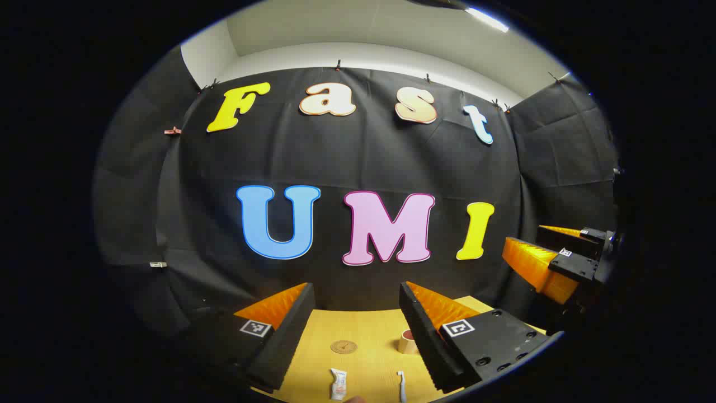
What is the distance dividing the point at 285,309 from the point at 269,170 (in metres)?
0.674

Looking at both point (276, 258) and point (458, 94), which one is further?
point (458, 94)

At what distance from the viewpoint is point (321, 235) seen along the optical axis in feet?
2.162

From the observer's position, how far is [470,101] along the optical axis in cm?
72.4

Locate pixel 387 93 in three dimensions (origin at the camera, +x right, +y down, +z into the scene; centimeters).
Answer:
(14.6, -61.3, 69.8)

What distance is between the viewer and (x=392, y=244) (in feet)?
2.227

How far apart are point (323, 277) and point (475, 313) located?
690 mm

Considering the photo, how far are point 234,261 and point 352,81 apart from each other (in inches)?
43.00

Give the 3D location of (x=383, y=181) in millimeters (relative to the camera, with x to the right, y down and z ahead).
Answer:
(99, -105, 677)

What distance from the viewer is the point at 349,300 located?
0.702 meters

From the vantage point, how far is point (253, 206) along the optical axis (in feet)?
2.062

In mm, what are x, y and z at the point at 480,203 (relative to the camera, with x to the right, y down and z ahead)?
(565, -11, 687)

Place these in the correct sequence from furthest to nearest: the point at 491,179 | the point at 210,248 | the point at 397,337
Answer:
1. the point at 491,179
2. the point at 210,248
3. the point at 397,337

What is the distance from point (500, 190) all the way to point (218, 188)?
1.336m

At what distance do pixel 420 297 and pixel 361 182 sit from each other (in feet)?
1.948

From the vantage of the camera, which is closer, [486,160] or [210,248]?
[210,248]

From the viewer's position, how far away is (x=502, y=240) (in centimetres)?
69.5

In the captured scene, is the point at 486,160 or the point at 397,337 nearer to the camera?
the point at 397,337

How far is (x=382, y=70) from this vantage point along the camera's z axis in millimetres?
705

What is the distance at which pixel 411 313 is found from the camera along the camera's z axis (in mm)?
92

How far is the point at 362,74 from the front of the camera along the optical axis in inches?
27.32

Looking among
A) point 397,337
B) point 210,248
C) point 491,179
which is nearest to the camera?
point 397,337

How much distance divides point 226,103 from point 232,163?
44.4 centimetres
